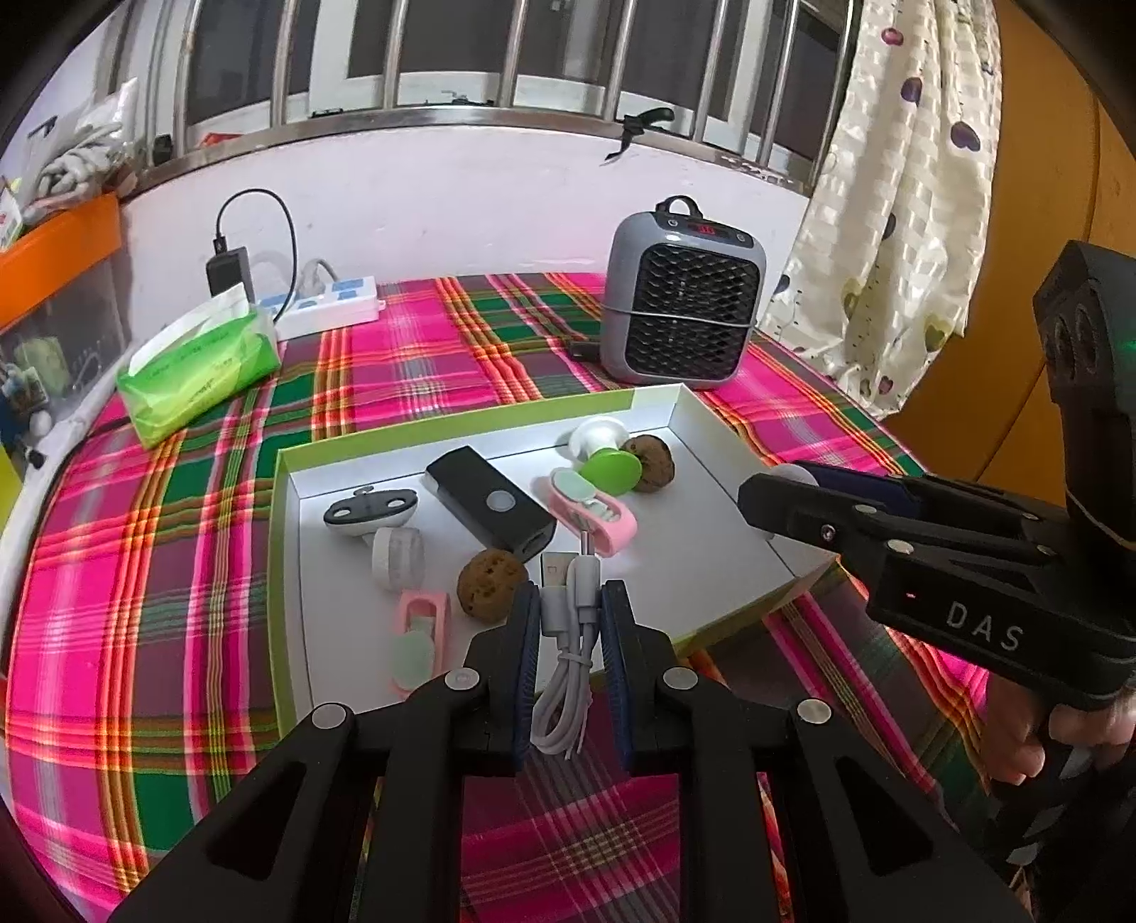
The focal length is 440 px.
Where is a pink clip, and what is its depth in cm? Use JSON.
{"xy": [577, 504], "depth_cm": 20.3}
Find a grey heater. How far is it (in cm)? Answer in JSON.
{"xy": [684, 277], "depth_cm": 26.4}
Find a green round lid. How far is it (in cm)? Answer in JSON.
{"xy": [613, 469], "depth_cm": 21.6}
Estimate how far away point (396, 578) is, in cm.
15.9
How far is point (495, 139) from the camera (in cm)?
39.5
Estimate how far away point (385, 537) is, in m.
0.164
